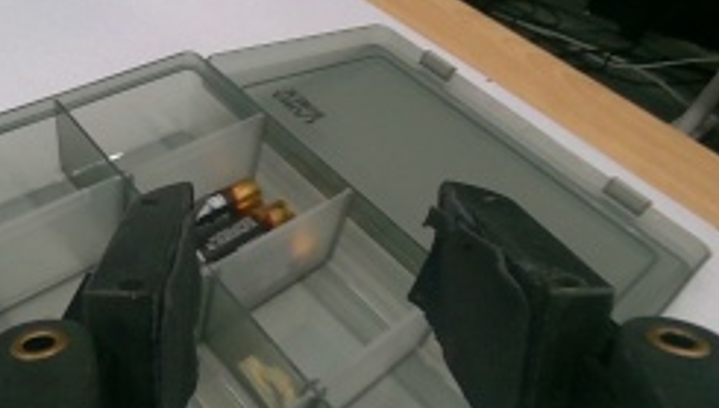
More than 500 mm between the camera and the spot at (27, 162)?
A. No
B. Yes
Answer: A.
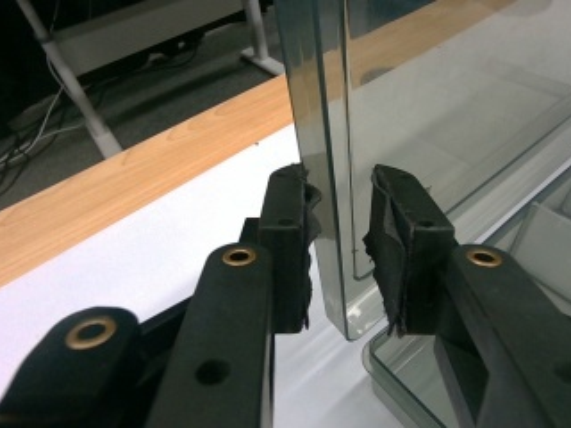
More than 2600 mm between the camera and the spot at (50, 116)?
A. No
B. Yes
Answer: A.
